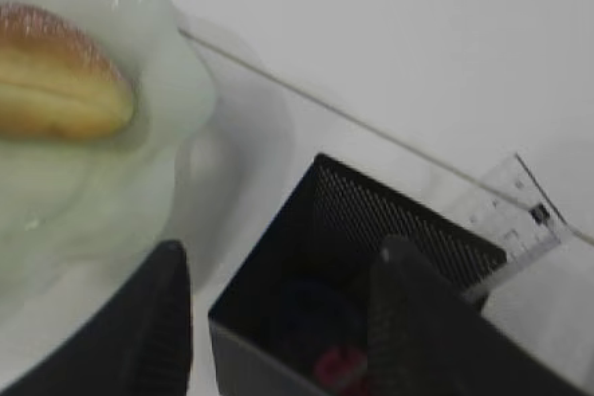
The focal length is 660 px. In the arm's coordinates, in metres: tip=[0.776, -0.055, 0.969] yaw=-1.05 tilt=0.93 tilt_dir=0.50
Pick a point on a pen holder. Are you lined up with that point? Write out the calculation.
Pen holder: pixel (295, 388)
Where the gripper would land if lowered vertically: (264, 346)
Gap right in the image ≈ 0.010 m
Gap up in the image ≈ -0.010 m
Image right, in the arm's axes = (cos(yaw), sin(yaw)) = (cos(-1.05), sin(-1.05)) = (0.498, -0.867)
Image up, in the arm's axes = (-sin(yaw), cos(yaw)) = (0.867, 0.498)
Move = gap right · image right + gap up · image up = 0.010 · (0.498, -0.867) + (-0.010) · (0.867, 0.498) = (-0.004, -0.014) m
Target = tip + move = (0.776, -0.055) + (-0.004, -0.014) = (0.772, -0.069) m
Distance to move = √((-0.004)² + (-0.014)²) = 0.015 m
Lined up (within 0.02 m)? 0.015 < 0.02, so yes
